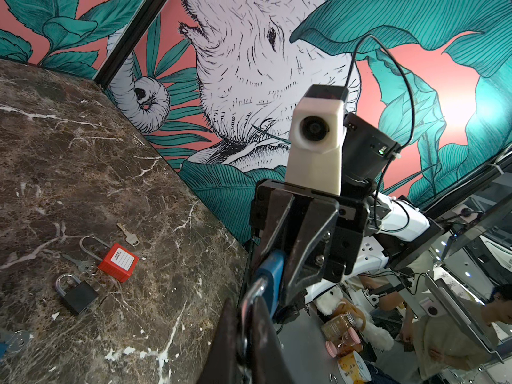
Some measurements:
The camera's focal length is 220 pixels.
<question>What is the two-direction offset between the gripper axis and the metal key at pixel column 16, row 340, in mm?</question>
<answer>To line the gripper up with the metal key at pixel column 16, row 340 in its own frame, it should move 229 millimetres left and 143 millimetres down.</answer>
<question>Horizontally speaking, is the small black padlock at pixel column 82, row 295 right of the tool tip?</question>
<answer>no</answer>
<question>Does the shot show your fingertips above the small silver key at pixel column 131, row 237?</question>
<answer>No.</answer>
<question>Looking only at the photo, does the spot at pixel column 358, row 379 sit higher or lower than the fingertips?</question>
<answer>The spot at pixel column 358, row 379 is lower in the photo.</answer>
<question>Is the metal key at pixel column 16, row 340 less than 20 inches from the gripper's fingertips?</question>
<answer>yes</answer>
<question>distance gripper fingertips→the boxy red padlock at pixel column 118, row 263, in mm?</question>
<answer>About 313 millimetres.</answer>
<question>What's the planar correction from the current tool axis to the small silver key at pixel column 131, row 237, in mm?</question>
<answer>The sideways and vertical offset from the gripper's axis to the small silver key at pixel column 131, row 237 is 206 millimetres left and 176 millimetres down.</answer>
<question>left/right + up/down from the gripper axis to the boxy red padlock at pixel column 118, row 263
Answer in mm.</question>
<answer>Aligning the claw with the boxy red padlock at pixel column 118, row 263 in the end effector's frame takes 190 millimetres left and 163 millimetres down.</answer>
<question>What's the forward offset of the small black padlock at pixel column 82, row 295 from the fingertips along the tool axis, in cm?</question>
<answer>Looks like 13.1 centimetres.</answer>
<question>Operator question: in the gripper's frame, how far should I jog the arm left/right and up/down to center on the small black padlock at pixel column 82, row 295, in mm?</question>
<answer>Aligning the claw with the small black padlock at pixel column 82, row 295 in the gripper's frame takes 206 millimetres left and 156 millimetres down.</answer>
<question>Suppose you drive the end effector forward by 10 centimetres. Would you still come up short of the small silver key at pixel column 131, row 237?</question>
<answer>yes</answer>
